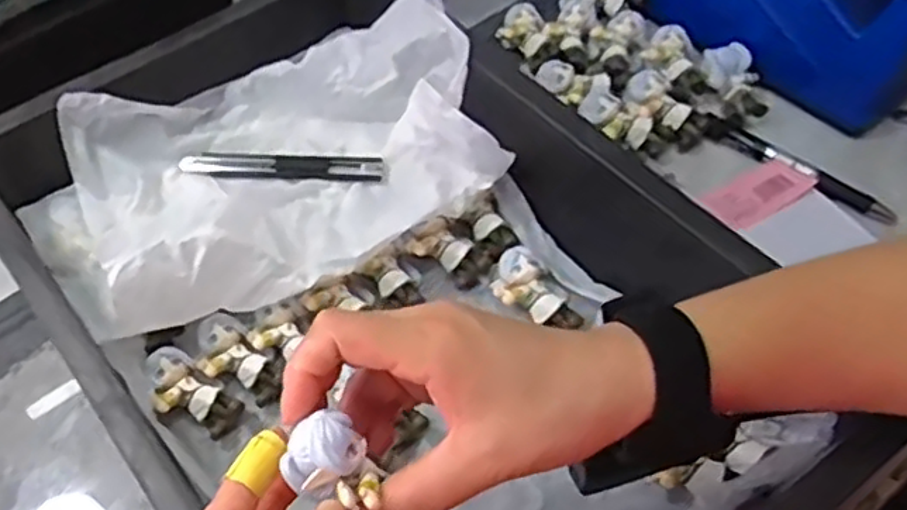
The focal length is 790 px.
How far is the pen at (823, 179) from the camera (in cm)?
51.6
